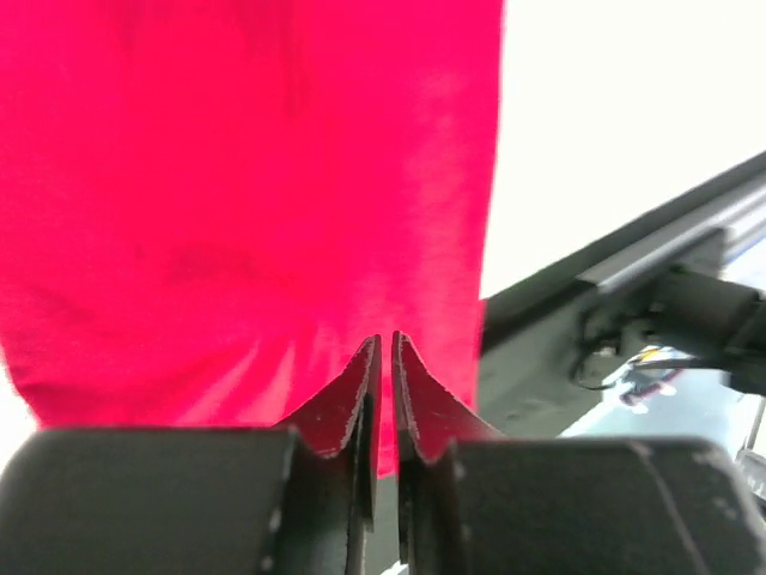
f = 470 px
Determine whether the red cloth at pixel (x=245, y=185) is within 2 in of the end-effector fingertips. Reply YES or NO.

NO.

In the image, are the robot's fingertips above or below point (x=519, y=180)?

Below.

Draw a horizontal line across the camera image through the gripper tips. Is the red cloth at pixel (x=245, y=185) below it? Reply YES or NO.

NO.

